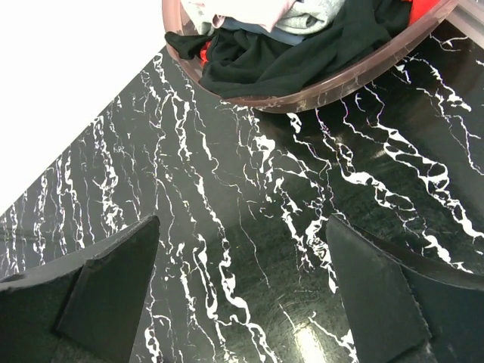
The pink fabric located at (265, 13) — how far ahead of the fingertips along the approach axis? 23.1 centimetres.
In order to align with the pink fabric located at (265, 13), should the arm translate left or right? Right.
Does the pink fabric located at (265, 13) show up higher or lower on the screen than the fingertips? Higher.
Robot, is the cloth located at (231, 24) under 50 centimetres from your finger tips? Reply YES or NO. YES.
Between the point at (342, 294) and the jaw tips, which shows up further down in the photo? The point at (342, 294).
